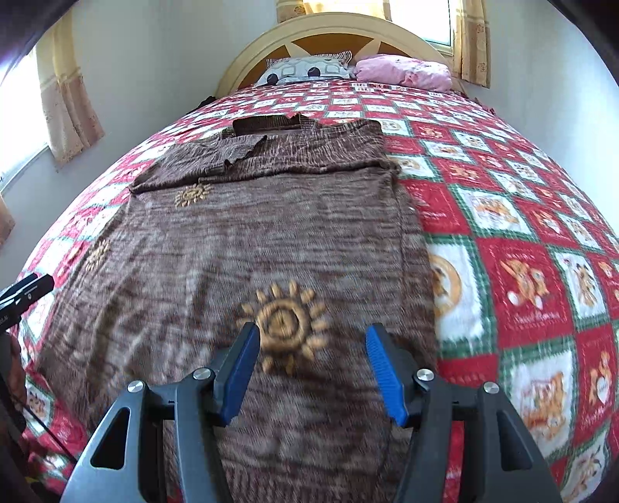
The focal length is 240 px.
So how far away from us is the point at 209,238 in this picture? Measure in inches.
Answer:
It's 7.7 in away.
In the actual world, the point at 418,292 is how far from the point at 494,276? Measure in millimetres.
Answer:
Close to 69 mm.
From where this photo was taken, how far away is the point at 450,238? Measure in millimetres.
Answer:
Roughly 162 mm from the viewpoint.
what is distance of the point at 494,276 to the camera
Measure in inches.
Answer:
Depth: 5.3 in.
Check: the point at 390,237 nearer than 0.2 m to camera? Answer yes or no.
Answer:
Yes
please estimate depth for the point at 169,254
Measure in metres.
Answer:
About 0.193 m from the camera.
